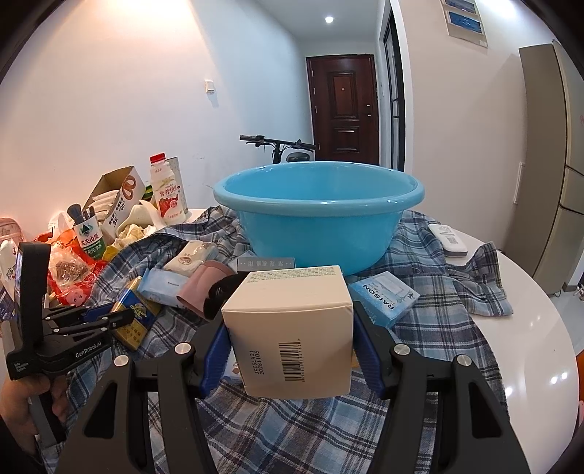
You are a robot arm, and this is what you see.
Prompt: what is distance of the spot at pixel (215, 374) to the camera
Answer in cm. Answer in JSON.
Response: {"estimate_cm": 7.4}

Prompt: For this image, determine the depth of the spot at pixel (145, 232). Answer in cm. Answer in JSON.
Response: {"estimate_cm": 41.3}

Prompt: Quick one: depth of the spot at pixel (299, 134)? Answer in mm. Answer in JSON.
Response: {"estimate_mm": 2932}

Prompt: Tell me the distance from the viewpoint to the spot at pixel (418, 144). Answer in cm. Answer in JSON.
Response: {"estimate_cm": 114.6}

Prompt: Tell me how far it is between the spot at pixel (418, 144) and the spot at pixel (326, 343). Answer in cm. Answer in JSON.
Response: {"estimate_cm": 148.0}

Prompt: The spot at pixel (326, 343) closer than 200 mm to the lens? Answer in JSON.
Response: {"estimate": true}

